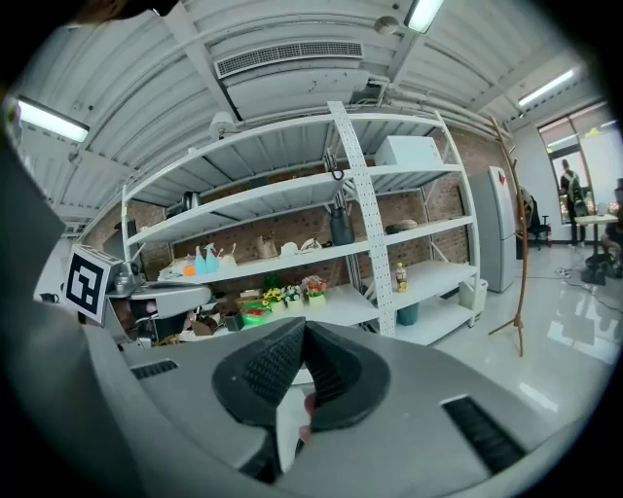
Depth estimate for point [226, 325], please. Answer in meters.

That's 0.842 meters.

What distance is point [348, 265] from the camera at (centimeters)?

Approximately 136.5 centimeters.

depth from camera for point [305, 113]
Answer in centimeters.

Around 124.7 centimeters.

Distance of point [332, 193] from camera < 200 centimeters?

Yes

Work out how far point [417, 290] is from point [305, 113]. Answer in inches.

Just about 77.2 inches.

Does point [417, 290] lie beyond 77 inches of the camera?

No

